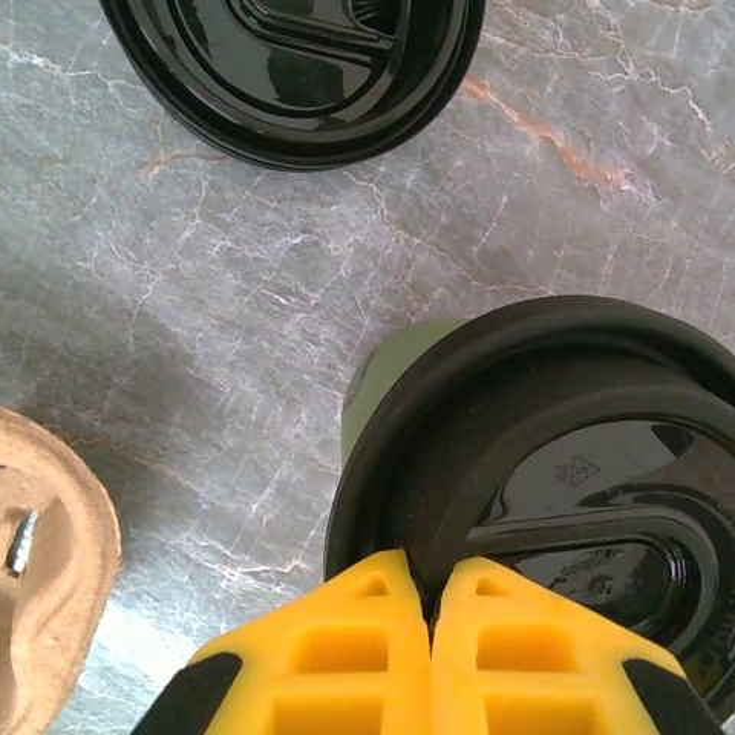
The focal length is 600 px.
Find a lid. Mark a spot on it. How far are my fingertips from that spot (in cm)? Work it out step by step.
Where the fingertips would meet: at (429, 591), depth ≈ 9.4 cm
Lid: at (308, 84), depth ≈ 15.6 cm
Forward = object depth − fingertip depth = 15.6 − 9.4 = 6.2 cm
Right of the fingertips ≈ -3.1 cm
Down from the fingertips ≈ -10.9 cm
Total distance = √(forward² + right² + down²) = √(6.2² + (-3.1)² + (-10.9)²) = 12.9 cm
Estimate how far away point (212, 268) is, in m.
0.186
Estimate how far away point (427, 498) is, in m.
0.089
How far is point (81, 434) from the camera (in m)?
0.186
